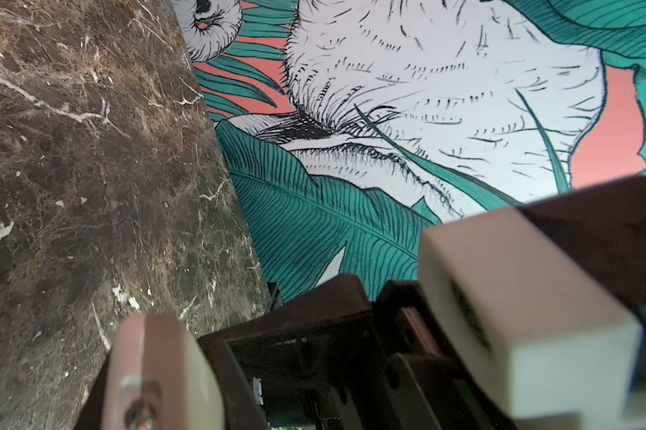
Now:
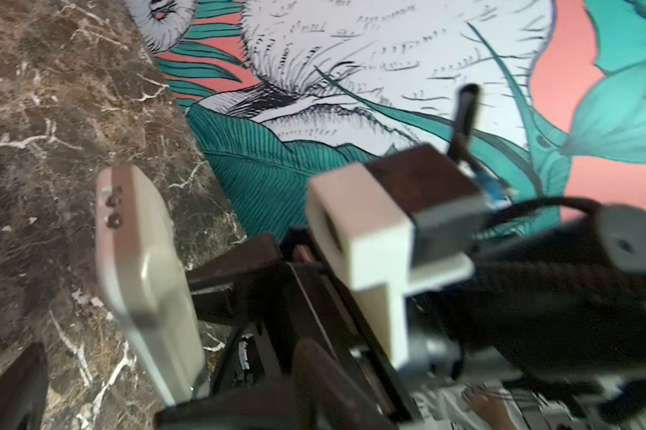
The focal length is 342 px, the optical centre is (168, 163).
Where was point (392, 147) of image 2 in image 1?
[422, 200]
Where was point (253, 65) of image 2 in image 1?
[291, 92]
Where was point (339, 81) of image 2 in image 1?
[377, 124]
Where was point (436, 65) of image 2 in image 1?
[479, 126]
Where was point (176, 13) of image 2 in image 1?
[220, 27]
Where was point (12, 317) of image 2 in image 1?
[58, 302]
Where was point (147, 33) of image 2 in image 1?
[187, 41]
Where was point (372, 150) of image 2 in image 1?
[401, 199]
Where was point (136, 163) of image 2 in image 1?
[174, 165]
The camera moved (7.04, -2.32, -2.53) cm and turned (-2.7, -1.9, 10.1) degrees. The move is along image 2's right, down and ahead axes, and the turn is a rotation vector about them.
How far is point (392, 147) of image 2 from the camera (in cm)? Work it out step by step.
In image 1: (422, 200)
Lens distortion: small
Without the rotation = (422, 200) rotated by (2.7, 1.9, -10.1) degrees = (441, 137)
Parallax in x = 441 - 392 = 49 px
Pixels from centre = 441 - 168 = 273 px
Depth = (focal length * move right - pixels from centre * move ahead) / parallax = (342 * 7.04 - 273 * (-2.53)) / 49 = (2407.68 - (-690.69)) / 49 = 3098.37 / 49 = 63.2 cm
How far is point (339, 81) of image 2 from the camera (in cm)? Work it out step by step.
In image 1: (377, 124)
Lens distortion: small
Without the rotation = (377, 124) rotated by (2.7, 1.9, -10.1) degrees = (383, 68)
Parallax in x = 383 - 339 = 44 px
Pixels from centre = 383 - 168 = 215 px
Depth = (focal length * move right - pixels from centre * move ahead) / parallax = (342 * 7.04 - 215 * (-2.53)) / 44 = (2407.68 - (-543.95)) / 44 = 2951.63 / 44 = 67.1 cm
